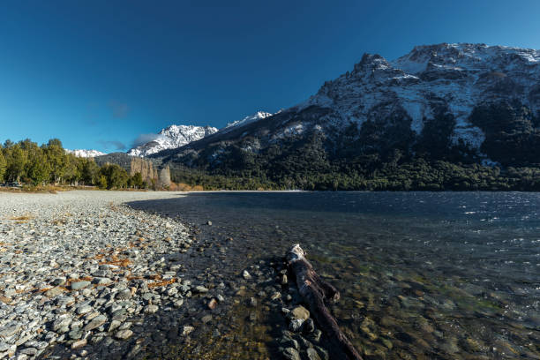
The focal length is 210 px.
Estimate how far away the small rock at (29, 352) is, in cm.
471.1
